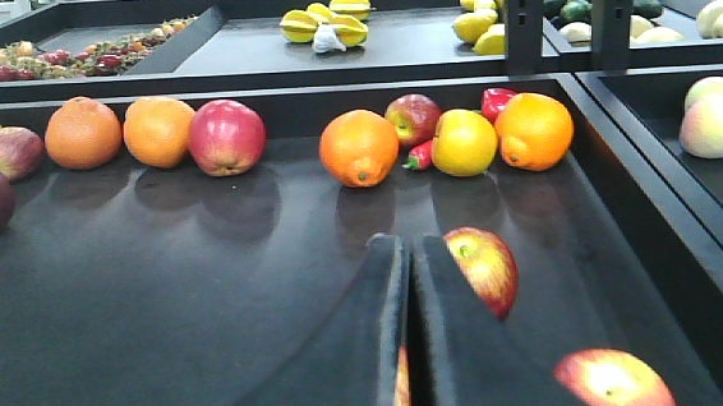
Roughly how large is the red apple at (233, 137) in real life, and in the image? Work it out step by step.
True size ≈ 9.3 cm
Endpoints: (189, 137), (266, 137)
Apparent size = 266 − 189 = 77 px
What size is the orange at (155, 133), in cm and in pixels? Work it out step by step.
True size ≈ 9.1 cm
Endpoints: (149, 164), (163, 97)
Apparent size = √((163 − 149)² + (164 − 97)²) = 68 px
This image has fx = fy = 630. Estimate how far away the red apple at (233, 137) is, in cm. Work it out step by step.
Depth = focal length × true size ÷ apparent size = 630 × 9.3 ÷ 77 = 76.1 cm
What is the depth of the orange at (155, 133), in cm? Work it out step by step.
Depth = focal length × true size ÷ apparent size = 630 × 9.1 ÷ 68 = 84.3 cm
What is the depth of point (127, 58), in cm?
129.7
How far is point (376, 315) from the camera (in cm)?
8.6
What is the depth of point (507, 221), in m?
0.67
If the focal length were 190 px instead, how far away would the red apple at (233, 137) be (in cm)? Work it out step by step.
Depth = focal length × true size ÷ apparent size = 190 × 9.3 ÷ 77 = 22.9 cm
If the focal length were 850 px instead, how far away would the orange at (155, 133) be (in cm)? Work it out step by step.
Depth = focal length × true size ÷ apparent size = 850 × 9.1 ÷ 68 = 113.8 cm
